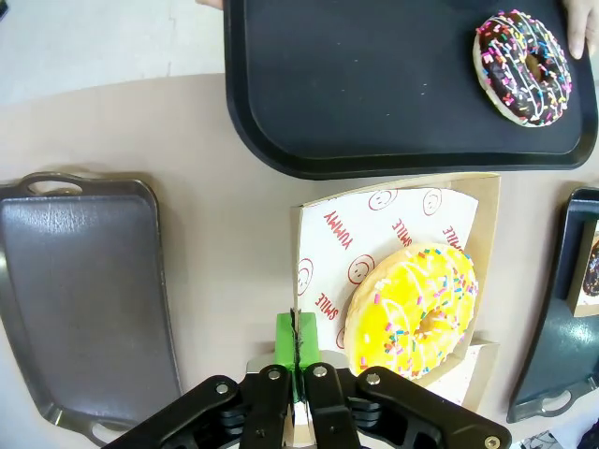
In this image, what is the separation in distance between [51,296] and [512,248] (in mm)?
595

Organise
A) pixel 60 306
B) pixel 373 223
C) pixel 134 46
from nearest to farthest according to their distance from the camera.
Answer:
pixel 373 223 → pixel 134 46 → pixel 60 306

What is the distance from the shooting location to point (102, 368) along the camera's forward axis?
0.379 m

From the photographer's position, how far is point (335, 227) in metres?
0.149

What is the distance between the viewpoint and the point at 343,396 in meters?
0.095

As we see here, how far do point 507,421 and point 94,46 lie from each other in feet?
2.607

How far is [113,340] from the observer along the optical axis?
36.9 centimetres

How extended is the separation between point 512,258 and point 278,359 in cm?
37.7

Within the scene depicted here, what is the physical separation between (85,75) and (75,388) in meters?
0.433

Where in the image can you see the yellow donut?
[416,310]

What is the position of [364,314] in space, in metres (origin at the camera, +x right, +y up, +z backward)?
(0.031, -0.041, -0.157)

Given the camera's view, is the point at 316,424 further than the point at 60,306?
No

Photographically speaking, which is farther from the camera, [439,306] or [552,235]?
[552,235]

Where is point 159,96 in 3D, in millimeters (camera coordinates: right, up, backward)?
(-144, 137, -312)

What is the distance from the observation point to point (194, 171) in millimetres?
331

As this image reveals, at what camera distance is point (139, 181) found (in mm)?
307

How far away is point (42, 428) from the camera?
0.416 m

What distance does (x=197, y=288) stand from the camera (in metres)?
0.360
